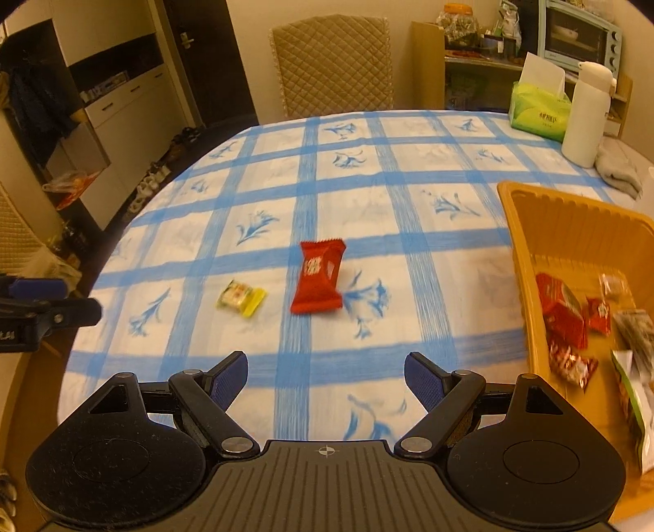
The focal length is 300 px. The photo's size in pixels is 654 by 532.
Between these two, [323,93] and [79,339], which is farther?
[323,93]

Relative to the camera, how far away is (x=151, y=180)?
2.018 m

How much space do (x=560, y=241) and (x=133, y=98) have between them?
8.958 ft

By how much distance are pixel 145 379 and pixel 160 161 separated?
8.595ft

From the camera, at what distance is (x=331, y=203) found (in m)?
0.350

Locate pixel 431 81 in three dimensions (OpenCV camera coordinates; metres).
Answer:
(0.379, -0.721, 0.876)

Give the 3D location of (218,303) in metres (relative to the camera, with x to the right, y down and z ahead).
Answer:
(-0.103, 0.020, 0.280)

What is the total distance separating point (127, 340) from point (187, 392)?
0.840ft

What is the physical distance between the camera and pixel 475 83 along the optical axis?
3.391 ft

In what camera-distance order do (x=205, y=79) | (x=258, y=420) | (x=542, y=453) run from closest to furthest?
1. (x=542, y=453)
2. (x=258, y=420)
3. (x=205, y=79)

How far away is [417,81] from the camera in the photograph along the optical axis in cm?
104.3

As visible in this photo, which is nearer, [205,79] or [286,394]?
[286,394]

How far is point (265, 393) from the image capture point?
0.218 m

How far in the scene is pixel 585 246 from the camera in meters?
0.228

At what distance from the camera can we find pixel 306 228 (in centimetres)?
32.8

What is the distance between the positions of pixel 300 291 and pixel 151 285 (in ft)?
0.620

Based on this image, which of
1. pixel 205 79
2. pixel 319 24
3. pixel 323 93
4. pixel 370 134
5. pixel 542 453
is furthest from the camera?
pixel 205 79

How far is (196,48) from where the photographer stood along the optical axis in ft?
6.863

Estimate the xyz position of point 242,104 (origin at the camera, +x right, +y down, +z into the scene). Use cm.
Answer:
(-81.5, -174.7, 254.8)

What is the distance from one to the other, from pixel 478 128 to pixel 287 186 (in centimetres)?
36.4

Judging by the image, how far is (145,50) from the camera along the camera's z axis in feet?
5.949

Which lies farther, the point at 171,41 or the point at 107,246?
the point at 171,41

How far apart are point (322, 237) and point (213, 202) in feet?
0.603
